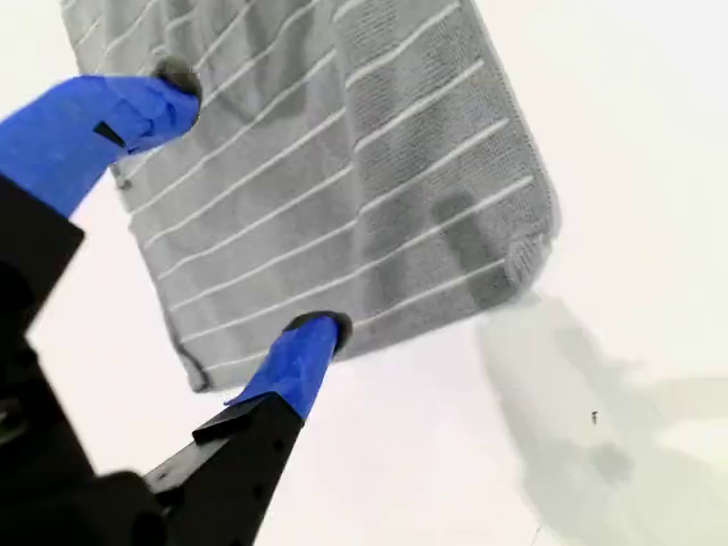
For this photo, is the towel at (x=340, y=171) or the surface at (x=571, y=191) closer to the camera? -> Out of the towel at (x=340, y=171) and the surface at (x=571, y=191), closest to the camera is the surface at (x=571, y=191).
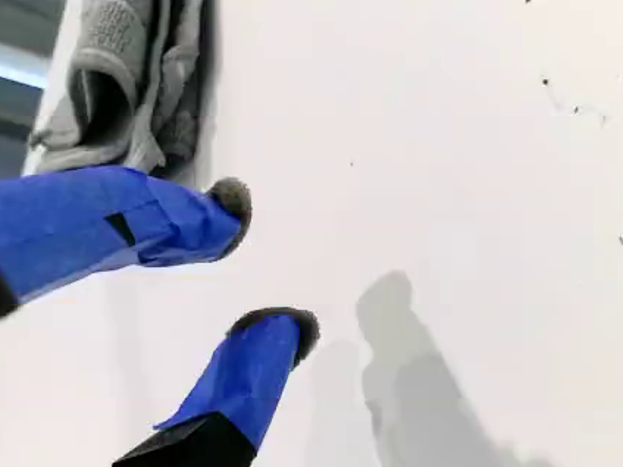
For this photo, is the surface at (x=529, y=294) or the surface at (x=382, y=388) closer to the camera? -> Out of the surface at (x=529, y=294) and the surface at (x=382, y=388), closest to the camera is the surface at (x=529, y=294).
